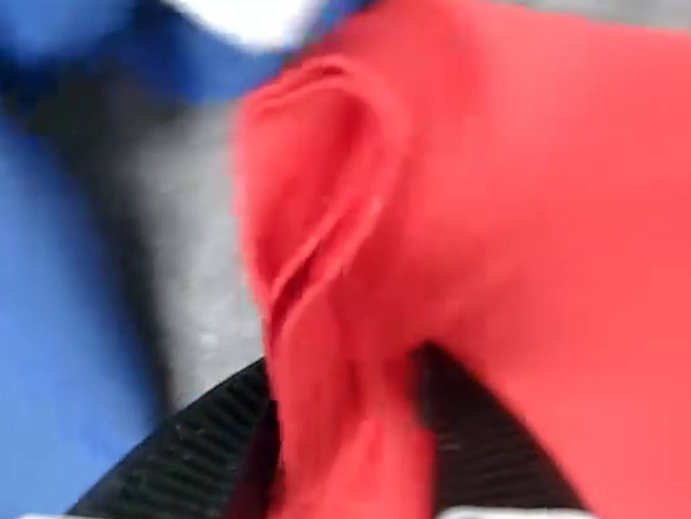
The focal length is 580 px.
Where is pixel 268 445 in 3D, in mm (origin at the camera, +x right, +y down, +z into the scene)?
(-14, 34, 107)

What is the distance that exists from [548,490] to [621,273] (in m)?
0.047

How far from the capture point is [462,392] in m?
0.106

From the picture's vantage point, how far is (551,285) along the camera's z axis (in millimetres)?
114

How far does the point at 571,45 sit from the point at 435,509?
3.02 inches

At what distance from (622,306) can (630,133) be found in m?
0.034

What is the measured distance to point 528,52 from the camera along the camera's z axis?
98mm

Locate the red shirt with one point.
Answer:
[574,208]

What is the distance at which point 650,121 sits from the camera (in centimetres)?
9.8

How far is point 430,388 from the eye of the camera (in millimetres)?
108

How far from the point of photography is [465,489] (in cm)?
8.2

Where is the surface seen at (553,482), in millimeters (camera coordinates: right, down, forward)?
(30, 32, 84)

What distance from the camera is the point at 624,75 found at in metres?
0.099

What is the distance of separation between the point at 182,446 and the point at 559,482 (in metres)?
0.057

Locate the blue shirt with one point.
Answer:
(13, 272)

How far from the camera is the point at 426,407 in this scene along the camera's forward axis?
0.334 feet

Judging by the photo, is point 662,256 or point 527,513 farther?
point 662,256
